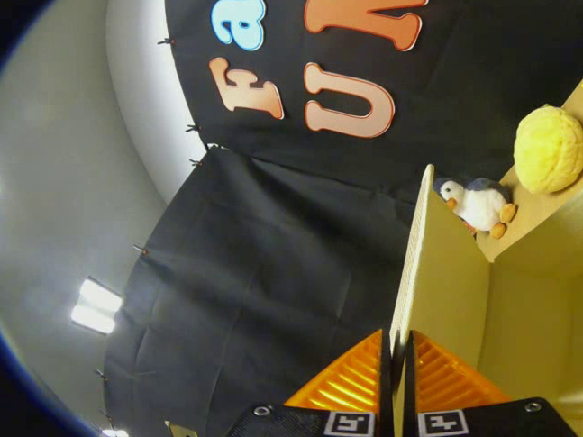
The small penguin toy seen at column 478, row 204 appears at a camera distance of 575 mm.
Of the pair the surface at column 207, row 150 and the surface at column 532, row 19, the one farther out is the surface at column 207, row 150.
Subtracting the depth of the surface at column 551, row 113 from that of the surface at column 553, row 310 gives -87 mm.
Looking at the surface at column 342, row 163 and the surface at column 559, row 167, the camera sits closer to the surface at column 559, row 167.
